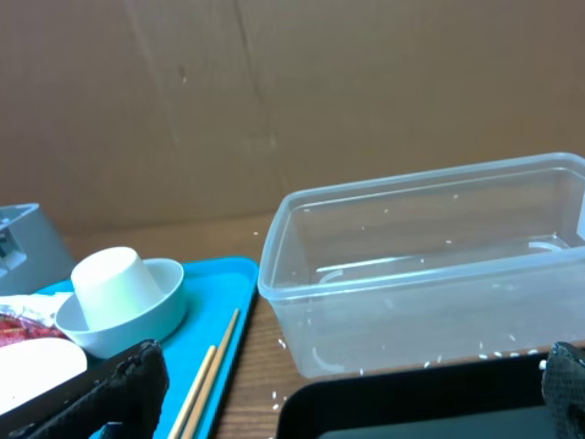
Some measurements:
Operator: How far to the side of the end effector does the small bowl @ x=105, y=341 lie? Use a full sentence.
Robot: The arm's lateral step to align the jaws with the small bowl @ x=105, y=341 is 22.3 cm to the left.
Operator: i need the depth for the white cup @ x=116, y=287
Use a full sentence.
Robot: The picture puts the white cup @ x=116, y=287 at a depth of 36.0 cm.
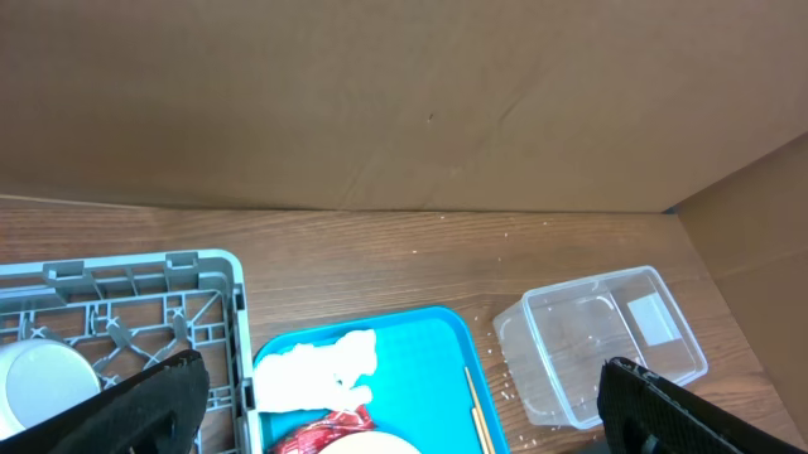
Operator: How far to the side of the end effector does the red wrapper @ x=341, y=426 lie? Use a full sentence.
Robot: The arm's lateral step to align the jaws with the red wrapper @ x=341, y=426 is 7.3 cm to the left.
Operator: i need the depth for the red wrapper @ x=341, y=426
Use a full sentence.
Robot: The picture puts the red wrapper @ x=341, y=426 at a depth of 46.9 cm.
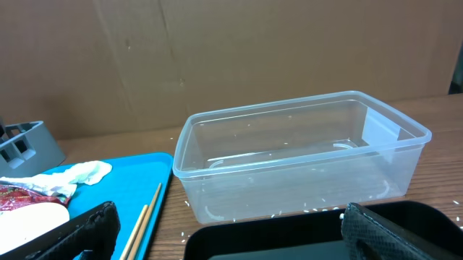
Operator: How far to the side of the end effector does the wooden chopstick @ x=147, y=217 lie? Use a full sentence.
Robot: The arm's lateral step to align the jaws with the wooden chopstick @ x=147, y=217 is 12.3 cm to the left.
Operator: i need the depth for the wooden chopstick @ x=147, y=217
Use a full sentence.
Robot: The picture puts the wooden chopstick @ x=147, y=217 at a depth of 34.5 cm.
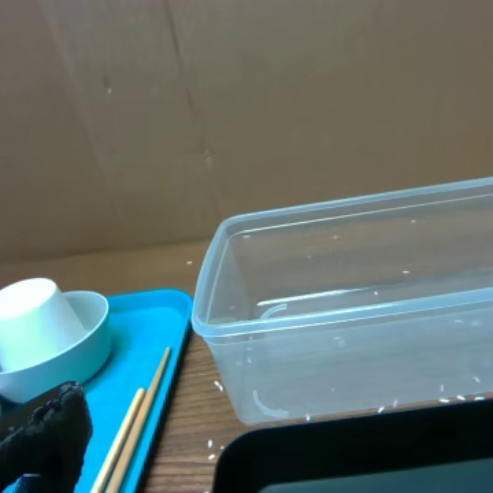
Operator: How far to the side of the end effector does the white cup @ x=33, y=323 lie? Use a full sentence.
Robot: The arm's lateral step to align the jaws with the white cup @ x=33, y=323 is 21.8 cm to the left.
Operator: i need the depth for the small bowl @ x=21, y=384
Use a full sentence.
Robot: The picture puts the small bowl @ x=21, y=384 at a depth of 35.1 cm.
